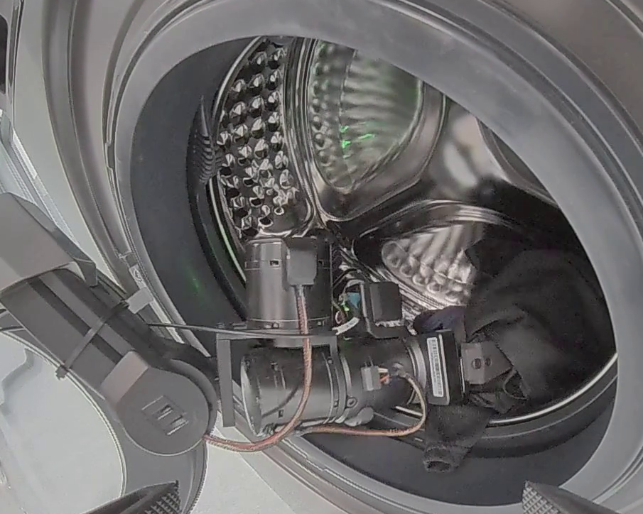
How far away does the spot at (501,88) sit from the point where this was shot? In centimetres, please. 7.3 centimeters
If you measured from the camera, would the spot at (388,247) or the spot at (629,205) be closer? The spot at (629,205)
How far does the spot at (106,170) lie from the point of view of this shot? In centimetres, please. 23.6 centimeters
